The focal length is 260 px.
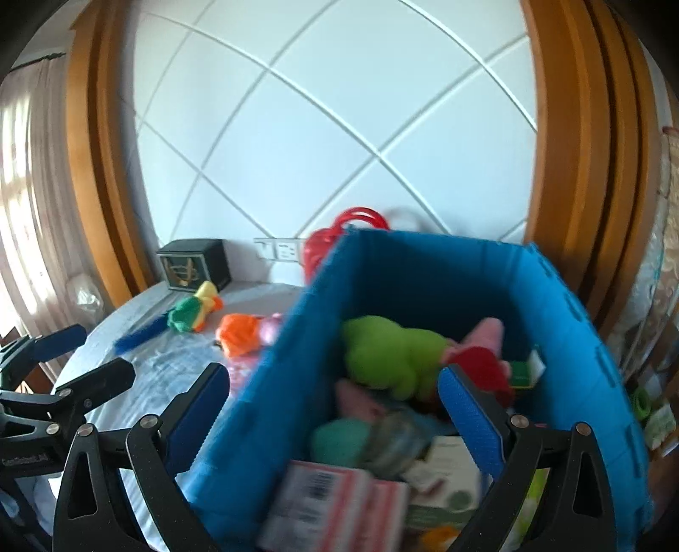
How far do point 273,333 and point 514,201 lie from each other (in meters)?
0.744

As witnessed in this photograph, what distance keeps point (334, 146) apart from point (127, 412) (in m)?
0.893

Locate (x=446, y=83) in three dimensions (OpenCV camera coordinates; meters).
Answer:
(0.286, -0.527, 0.468)

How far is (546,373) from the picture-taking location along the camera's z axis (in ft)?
0.948

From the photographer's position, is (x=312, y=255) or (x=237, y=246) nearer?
(x=312, y=255)

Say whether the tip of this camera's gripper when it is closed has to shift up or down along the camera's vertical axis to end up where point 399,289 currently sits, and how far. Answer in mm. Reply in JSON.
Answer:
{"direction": "up", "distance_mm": 37}

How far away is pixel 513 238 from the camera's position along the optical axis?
0.639m

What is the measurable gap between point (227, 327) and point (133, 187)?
87.7cm

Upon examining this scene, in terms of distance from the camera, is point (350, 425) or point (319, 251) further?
point (319, 251)

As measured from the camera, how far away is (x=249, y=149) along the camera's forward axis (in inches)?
27.06

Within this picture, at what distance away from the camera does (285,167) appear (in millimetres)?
699

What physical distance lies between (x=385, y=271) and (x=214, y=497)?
0.499 metres

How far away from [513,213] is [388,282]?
1.466ft

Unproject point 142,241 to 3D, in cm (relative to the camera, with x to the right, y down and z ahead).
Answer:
(-87.8, -22.0, 94.2)

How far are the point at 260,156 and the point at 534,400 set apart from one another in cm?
88.7

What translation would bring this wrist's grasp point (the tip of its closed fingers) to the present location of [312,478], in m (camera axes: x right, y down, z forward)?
(-0.023, 0.148, 0.077)

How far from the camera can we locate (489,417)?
0.229 ft

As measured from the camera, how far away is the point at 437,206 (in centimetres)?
66.0

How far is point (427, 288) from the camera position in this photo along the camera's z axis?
537 mm

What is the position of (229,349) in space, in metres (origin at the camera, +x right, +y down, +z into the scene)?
(-0.261, 0.149, 0.603)

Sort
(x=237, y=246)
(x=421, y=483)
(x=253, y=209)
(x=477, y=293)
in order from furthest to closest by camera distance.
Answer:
1. (x=237, y=246)
2. (x=253, y=209)
3. (x=477, y=293)
4. (x=421, y=483)

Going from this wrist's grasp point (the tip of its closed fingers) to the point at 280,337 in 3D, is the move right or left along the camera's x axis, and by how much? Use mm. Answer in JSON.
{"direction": "left", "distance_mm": 55}

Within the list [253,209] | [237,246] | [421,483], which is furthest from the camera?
[237,246]

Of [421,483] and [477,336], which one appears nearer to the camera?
[421,483]

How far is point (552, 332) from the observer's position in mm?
299

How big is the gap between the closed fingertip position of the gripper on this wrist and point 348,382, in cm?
28.3

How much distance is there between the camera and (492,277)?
19.00 inches
